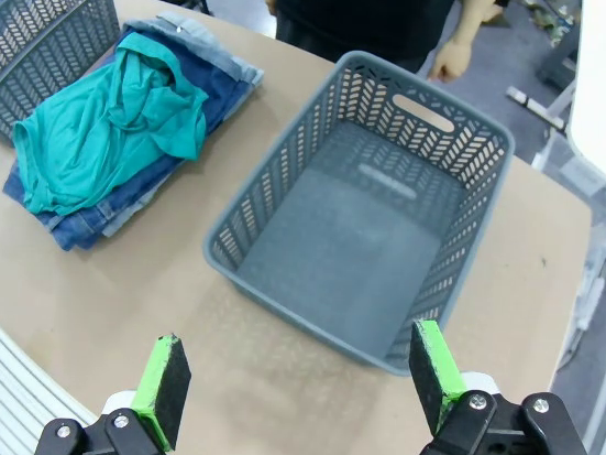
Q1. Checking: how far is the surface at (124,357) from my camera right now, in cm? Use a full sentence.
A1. The z-distance from the camera to the surface at (124,357) is 42.2 cm.

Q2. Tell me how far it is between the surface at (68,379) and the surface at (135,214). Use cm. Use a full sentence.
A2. The surface at (68,379) and the surface at (135,214) are 22.8 cm apart.

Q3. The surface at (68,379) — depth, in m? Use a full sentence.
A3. The depth of the surface at (68,379) is 0.405 m.

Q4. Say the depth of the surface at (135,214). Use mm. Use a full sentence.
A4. From the viewpoint of this photo, the surface at (135,214) is 489 mm away.

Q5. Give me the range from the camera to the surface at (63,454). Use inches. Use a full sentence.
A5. Along the camera's viewing axis, the surface at (63,454) is 2.9 in out.

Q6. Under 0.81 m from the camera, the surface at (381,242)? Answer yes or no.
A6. Yes

